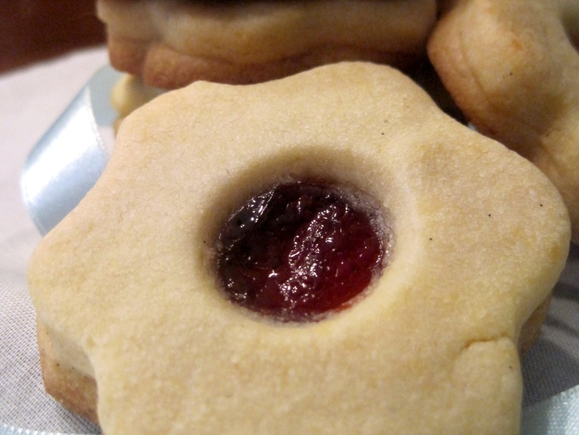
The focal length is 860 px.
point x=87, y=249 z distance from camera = 3 inches
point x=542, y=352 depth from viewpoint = 4 inches
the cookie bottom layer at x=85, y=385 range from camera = 3 inches
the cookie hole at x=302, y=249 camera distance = 3 inches
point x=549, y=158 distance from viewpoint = 4 inches
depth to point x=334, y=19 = 4 inches
